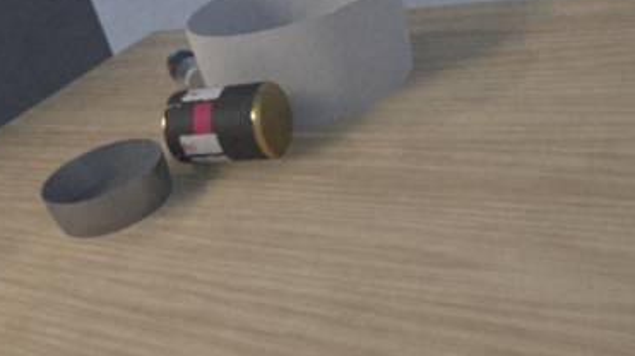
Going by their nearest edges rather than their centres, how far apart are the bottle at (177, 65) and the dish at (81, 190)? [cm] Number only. 17.1
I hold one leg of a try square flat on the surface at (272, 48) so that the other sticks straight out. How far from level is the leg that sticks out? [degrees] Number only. 0
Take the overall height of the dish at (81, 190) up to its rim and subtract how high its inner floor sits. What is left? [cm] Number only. 3.4
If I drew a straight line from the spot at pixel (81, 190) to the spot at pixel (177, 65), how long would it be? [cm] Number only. 24.5
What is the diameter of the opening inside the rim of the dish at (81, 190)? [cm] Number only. 11.9
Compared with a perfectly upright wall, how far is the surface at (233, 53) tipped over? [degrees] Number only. 0
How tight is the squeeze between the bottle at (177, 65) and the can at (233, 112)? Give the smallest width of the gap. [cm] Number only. 13.9
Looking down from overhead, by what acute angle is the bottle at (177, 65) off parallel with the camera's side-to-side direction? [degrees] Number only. 67
